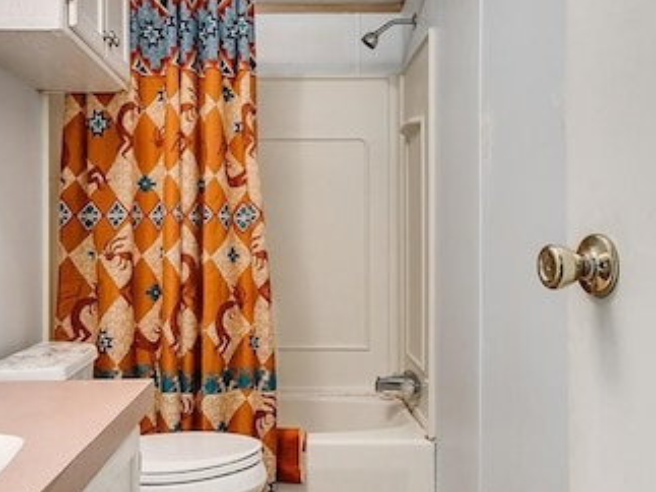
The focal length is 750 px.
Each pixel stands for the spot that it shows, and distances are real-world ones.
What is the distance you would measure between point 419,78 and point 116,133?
1.17 metres

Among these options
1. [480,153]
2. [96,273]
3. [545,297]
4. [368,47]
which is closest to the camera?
[545,297]

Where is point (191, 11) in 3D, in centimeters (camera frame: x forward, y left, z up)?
(266, 49, 84)

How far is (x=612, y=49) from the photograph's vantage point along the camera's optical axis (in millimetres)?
736

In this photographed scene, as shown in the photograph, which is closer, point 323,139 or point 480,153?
point 480,153

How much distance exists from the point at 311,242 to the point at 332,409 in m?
0.76

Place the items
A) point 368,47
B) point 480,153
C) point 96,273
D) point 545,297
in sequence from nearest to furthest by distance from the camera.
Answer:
point 545,297 → point 480,153 → point 96,273 → point 368,47

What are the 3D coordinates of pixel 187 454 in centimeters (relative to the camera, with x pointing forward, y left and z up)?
(225, 43, -63)

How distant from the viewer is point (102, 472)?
1.30m

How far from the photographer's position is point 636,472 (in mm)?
685

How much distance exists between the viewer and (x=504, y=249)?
5.86ft

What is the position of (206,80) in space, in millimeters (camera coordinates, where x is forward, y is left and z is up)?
(2659, 438, 591)

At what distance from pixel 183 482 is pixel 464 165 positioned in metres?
1.21

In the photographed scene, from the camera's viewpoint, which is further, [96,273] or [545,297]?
[96,273]

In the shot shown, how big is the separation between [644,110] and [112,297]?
2167 millimetres

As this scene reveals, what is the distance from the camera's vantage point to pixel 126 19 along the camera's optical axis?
246cm

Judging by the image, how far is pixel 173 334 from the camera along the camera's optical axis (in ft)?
8.51

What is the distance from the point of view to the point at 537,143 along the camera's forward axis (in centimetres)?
155

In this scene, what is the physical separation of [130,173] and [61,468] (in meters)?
1.69

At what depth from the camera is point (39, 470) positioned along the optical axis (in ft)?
3.35

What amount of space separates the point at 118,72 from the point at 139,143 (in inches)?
13.0

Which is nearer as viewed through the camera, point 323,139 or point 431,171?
point 431,171

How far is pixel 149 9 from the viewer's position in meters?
2.63
